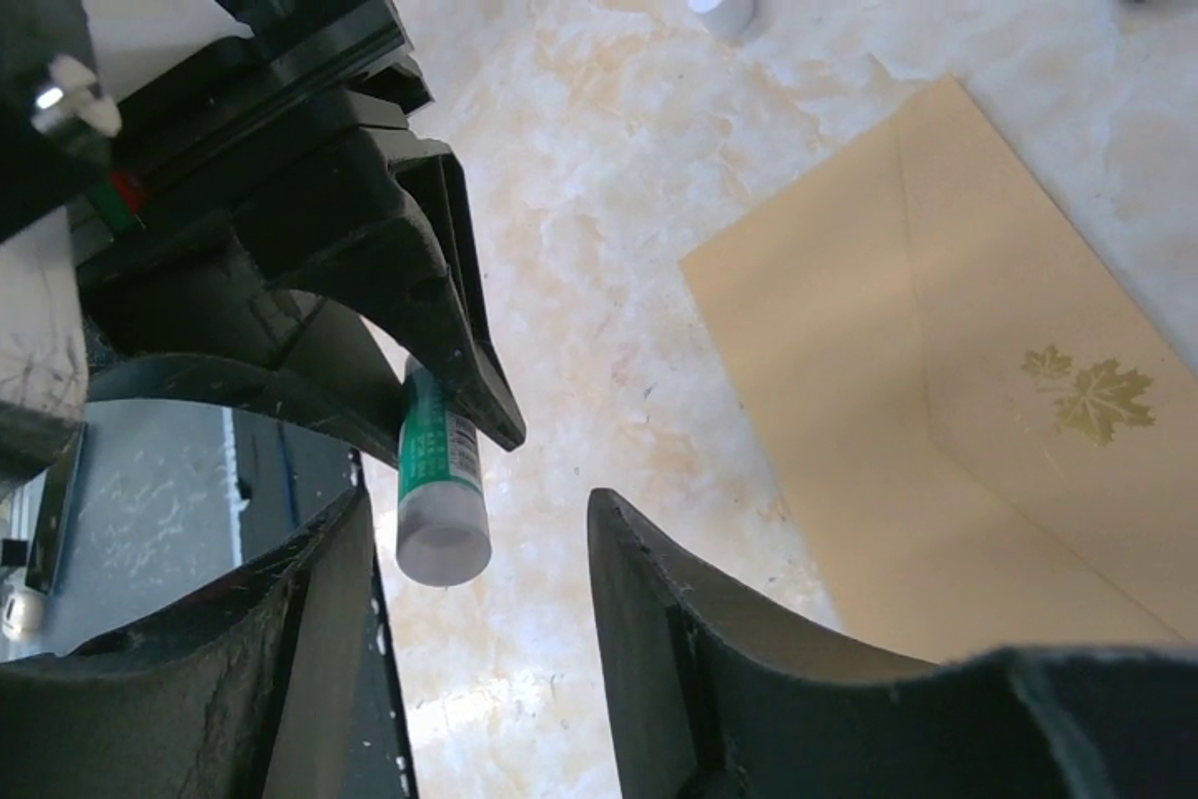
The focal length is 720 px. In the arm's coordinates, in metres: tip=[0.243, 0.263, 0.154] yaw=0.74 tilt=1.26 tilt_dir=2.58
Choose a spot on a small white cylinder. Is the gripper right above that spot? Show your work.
Small white cylinder: at (443, 520)
Going straight down, the gripper lands at: (480, 503)
Offset right in the image ≈ -0.003 m
Offset up in the image ≈ -0.004 m
Image right, in the arm's axes = (cos(yaw), sin(yaw)) = (cos(0.74), sin(0.74)) = (0.738, 0.674)
Image up, in the arm's axes = (-sin(yaw), cos(yaw)) = (-0.674, 0.738)
Move = offset right · image right + offset up · image up = -0.003 · (0.738, 0.674) + (-0.004) · (-0.674, 0.738) = (0.000, -0.005) m
New position = tip + move = (0.243, 0.263) + (0.000, -0.005) = (0.243, 0.258) m
Length of the move = √(0.000² + (-0.005)²) = 0.005 m
Lined up (within 0.02 m)? 0.005 < 0.02, so yes
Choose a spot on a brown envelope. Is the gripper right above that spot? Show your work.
Brown envelope: at (972, 395)
Going straight down, the gripper lands at: (480, 503)
Offset right in the image ≈ 0.078 m
Offset up in the image ≈ 0.041 m
Image right, in the arm's axes = (cos(yaw), sin(yaw)) = (cos(0.74), sin(0.74)) = (0.738, 0.674)
Image up, in the arm's axes = (-sin(yaw), cos(yaw)) = (-0.674, 0.738)
Move = offset right · image right + offset up · image up = 0.078 · (0.738, 0.674) + 0.041 · (-0.674, 0.738) = (0.030, 0.083) m
New position = tip + move = (0.243, 0.263) + (0.030, 0.083) = (0.273, 0.346) m
Length of the move = √(0.030² + 0.083²) = 0.088 m
Lined up (within 0.02 m)? 0.088 ≥ 0.02, so no
